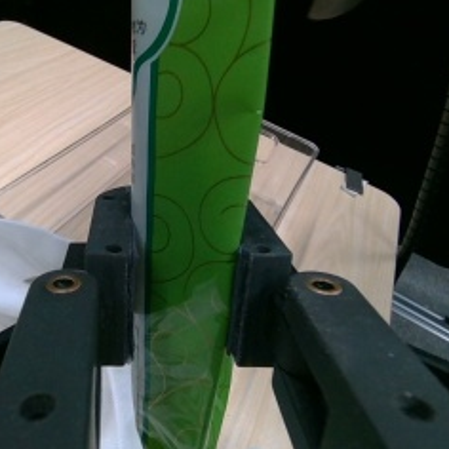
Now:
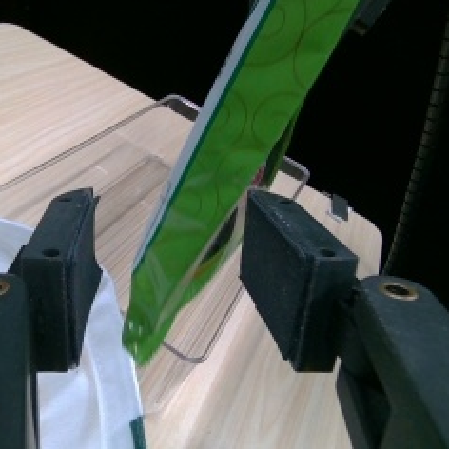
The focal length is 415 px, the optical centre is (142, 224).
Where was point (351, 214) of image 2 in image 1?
[366, 187]
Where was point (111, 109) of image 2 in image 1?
[115, 98]
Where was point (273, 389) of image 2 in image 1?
hidden
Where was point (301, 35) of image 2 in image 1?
moved
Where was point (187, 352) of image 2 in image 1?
hidden
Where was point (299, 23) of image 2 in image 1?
moved
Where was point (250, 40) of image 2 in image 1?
moved
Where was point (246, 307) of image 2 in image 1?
hidden
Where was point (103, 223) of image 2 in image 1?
hidden
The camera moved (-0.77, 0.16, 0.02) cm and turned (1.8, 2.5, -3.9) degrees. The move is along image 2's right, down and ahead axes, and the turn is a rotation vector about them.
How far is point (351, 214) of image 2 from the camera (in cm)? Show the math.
In image 1: (366, 187)
Lens distortion: small
With the camera's turn undone = (366, 187) rotated by (-1.8, -2.5, 3.9) degrees = (344, 215)
Shift in x = 344 - 351 = -7 px, too small to triangulate
Depth by eye ≈ 50.3 cm
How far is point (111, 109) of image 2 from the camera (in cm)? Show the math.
In image 1: (115, 98)
Lens distortion: small
With the camera's turn undone = (115, 98) rotated by (-1.8, -2.5, 3.9) degrees = (105, 110)
Shift in x = 105 - 111 = -6 px, too small to triangulate
Depth by eye ≈ 51.7 cm
